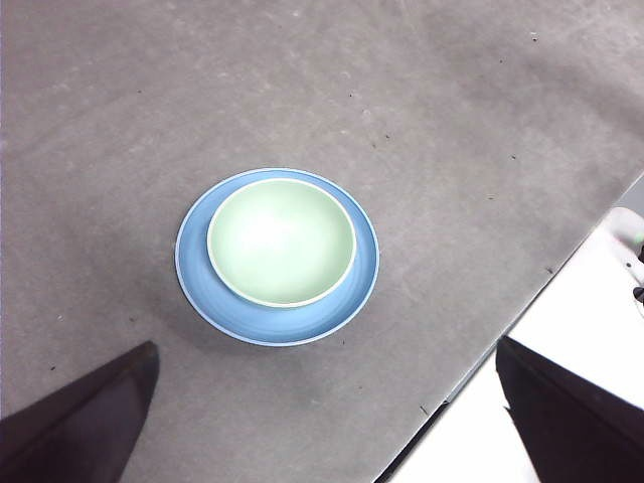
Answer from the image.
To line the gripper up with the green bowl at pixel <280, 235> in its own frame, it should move 5 cm left and 9 cm down.
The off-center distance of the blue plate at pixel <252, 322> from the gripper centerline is 7 cm left.
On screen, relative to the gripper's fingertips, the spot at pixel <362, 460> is lower.
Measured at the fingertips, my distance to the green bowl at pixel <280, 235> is 36 cm.
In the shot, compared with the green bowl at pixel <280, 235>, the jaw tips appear lower.
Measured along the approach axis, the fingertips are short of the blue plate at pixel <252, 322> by 27 cm.
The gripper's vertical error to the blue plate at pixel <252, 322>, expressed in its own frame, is 15 cm down.
